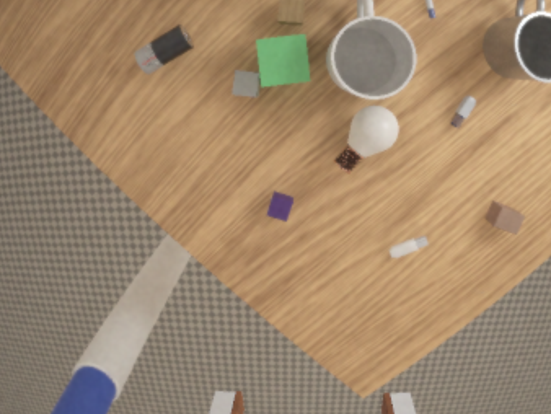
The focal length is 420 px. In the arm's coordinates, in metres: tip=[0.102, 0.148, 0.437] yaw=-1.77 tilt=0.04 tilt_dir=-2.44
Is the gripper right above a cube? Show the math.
Cube: at (279, 206)
Where the gripper would land: (305, 169)
Error right in the image ≈ -0.030 m
Error up in the image ≈ -0.039 m
Image right, in the arm's axes = (cos(yaw), sin(yaw)) = (cos(-1.77), sin(-1.77)) = (-0.198, -0.980)
Image up, in the arm's axes = (-sin(yaw), cos(yaw)) = (0.980, -0.198)
Move = error right * image right + error up * image up = -0.030 * (-0.198, -0.980) + (-0.039) * (0.980, -0.198) = (-0.032, 0.037) m
Goal = tip + move = (0.102, 0.148) + (-0.032, 0.037) = (0.070, 0.185) m
Length of the move = sqrt((-0.032)^2 + 0.037^2) = 0.049 m
Lined up (within 0.02 m)? 0.049 >= 0.02, so no
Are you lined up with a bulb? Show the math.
Bulb: at (367, 136)
Where the gripper would land: (305, 169)
Error right in the image ≈ 0.065 m
Error up in the image ≈ 0.050 m
Image right, in the arm's axes = (cos(yaw), sin(yaw)) = (cos(-1.77), sin(-1.77)) = (-0.198, -0.980)
Image up, in the arm's axes = (-sin(yaw), cos(yaw)) = (0.980, -0.198)
Move = error right * image right + error up * image up = 0.065 * (-0.198, -0.980) + 0.050 * (0.980, -0.198) = (0.036, -0.074) m
Goal = tip + move = (0.102, 0.148) + (0.036, -0.074) = (0.138, 0.074) m
Length of the move = sqrt(0.036^2 + (-0.074)^2) = 0.082 m
Lined up (within 0.02 m)? 0.082 >= 0.02, so no
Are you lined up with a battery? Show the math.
Battery: at (163, 49)
Where the gripper would land: (305, 169)
Error right in the image ≈ -0.158 m
Error up in the image ≈ 0.148 m
Image right, in the arm's axes = (cos(yaw), sin(yaw)) = (cos(-1.77), sin(-1.77)) = (-0.198, -0.980)
Image up, in the arm's axes = (-sin(yaw), cos(yaw)) = (0.980, -0.198)
Move = error right * image right + error up * image up = -0.158 * (-0.198, -0.980) + 0.148 * (0.980, -0.198) = (0.176, 0.126) m
Goal = tip + move = (0.102, 0.148) + (0.176, 0.126) = (0.278, 0.274) m
Length of the move = sqrt(0.176^2 + 0.126^2) = 0.216 m
Lined up (within 0.02 m)? 0.216 >= 0.02, so no
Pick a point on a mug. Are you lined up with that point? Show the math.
Mug: at (370, 54)
Where the gripper would land: (305, 169)
Error right in the image ≈ 0.073 m
Error up in the image ≈ 0.140 m
Image right, in the arm's axes = (cos(yaw), sin(yaw)) = (cos(-1.77), sin(-1.77)) = (-0.198, -0.980)
Image up, in the arm's axes = (-sin(yaw), cos(yaw)) = (0.980, -0.198)
Move = error right * image right + error up * image up = 0.073 * (-0.198, -0.980) + 0.140 * (0.980, -0.198) = (0.123, -0.099) m
Goal = tip + move = (0.102, 0.148) + (0.123, -0.099) = (0.225, 0.049) m
Length of the move = sqrt(0.123^2 + (-0.099)^2) = 0.158 m
Lined up (within 0.02 m)? 0.158 >= 0.02, so no
